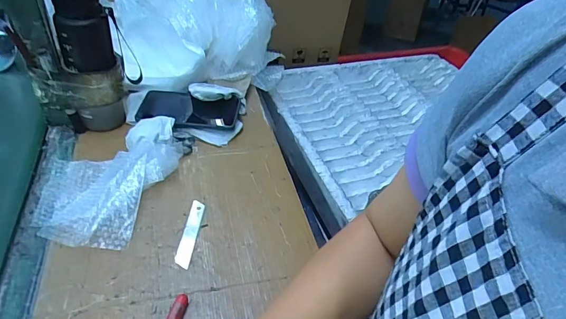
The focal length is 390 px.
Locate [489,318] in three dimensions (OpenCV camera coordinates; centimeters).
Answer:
(9.9, 7.6, 18.6)

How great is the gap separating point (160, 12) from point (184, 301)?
51.8 cm

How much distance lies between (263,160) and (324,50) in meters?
0.559

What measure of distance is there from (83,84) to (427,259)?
20.95 inches

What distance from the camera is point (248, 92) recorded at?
0.756 metres

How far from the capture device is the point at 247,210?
1.724 ft

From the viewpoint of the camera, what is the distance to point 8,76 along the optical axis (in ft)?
2.426

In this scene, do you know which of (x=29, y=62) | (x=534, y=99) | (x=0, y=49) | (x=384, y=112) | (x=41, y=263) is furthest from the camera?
(x=384, y=112)

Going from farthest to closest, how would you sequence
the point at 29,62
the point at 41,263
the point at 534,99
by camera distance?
1. the point at 29,62
2. the point at 41,263
3. the point at 534,99

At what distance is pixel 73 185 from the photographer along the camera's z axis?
0.521 meters

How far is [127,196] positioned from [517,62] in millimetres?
437

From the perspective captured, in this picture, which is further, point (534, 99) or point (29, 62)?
point (29, 62)

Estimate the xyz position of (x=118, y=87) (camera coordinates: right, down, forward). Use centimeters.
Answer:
(-25.5, -11.2, 60.1)

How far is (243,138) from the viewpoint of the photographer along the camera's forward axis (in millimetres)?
640

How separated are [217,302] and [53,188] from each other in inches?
11.04

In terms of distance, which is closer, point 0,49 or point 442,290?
point 442,290

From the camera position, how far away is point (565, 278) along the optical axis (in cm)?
16.4

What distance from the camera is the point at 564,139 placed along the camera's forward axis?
0.183m

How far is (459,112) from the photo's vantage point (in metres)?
0.241

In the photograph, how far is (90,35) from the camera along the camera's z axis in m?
0.539

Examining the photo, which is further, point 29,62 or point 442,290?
point 29,62

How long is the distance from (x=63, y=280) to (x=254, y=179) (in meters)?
0.269

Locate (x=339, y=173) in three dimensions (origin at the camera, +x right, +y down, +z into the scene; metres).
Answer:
(0.109, 0.027, 0.749)
